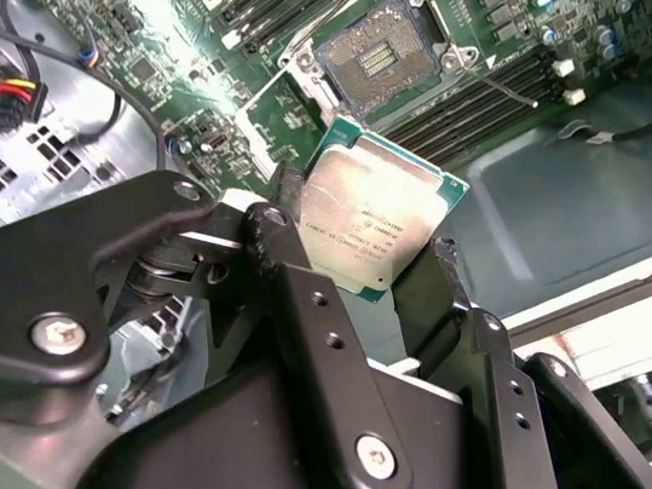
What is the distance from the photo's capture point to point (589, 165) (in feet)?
0.85

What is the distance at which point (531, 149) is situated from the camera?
30.1cm

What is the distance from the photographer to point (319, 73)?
0.28m

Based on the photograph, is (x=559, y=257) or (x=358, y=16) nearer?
(x=559, y=257)

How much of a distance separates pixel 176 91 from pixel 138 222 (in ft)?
0.77

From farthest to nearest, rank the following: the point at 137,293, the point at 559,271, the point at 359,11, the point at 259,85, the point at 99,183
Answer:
1. the point at 99,183
2. the point at 259,85
3. the point at 359,11
4. the point at 559,271
5. the point at 137,293

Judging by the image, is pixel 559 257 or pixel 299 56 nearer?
pixel 559 257

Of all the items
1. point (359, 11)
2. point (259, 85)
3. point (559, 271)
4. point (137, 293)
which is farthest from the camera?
point (259, 85)

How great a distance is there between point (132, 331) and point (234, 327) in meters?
0.23

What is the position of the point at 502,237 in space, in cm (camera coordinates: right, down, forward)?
(9.4, -0.4, 25.5)

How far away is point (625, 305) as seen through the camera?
0.19 metres

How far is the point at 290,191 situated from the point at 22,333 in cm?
8.2

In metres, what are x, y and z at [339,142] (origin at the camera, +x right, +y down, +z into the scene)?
(0.004, -0.029, 0.137)

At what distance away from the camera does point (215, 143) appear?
314mm

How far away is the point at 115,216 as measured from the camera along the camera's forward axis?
86 millimetres

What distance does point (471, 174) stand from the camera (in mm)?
315

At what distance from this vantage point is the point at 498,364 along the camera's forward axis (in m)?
0.10

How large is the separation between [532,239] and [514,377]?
16.2 cm

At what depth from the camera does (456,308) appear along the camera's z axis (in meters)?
0.13

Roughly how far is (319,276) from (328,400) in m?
0.03

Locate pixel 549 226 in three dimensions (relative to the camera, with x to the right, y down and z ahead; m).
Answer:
(0.114, -0.009, 0.242)

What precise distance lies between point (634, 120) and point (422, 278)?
195 millimetres

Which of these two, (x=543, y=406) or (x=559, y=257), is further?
(x=559, y=257)
